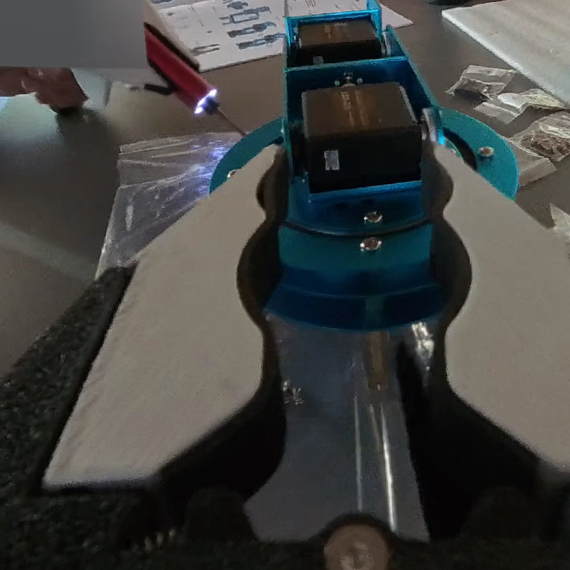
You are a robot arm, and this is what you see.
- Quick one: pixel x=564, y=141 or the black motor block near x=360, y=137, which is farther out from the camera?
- It would be pixel x=564, y=141.
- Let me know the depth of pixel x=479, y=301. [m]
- I'd say 0.084 m.
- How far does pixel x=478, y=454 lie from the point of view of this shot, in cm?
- Around 7.1 cm.
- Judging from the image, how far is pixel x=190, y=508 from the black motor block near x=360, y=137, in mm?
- Looks like 124 mm.
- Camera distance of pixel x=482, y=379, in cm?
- About 7.3 cm.
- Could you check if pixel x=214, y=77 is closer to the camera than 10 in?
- no
